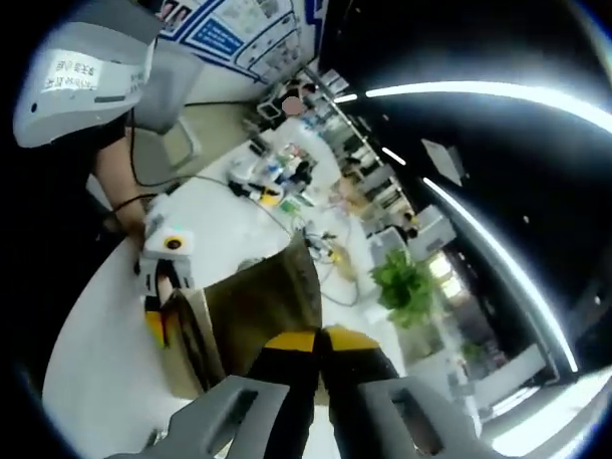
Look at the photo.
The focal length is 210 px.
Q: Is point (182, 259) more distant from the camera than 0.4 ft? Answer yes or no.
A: yes
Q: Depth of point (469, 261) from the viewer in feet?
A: 14.3
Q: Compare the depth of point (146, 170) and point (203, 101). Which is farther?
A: point (203, 101)
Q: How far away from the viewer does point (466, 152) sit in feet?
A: 8.4
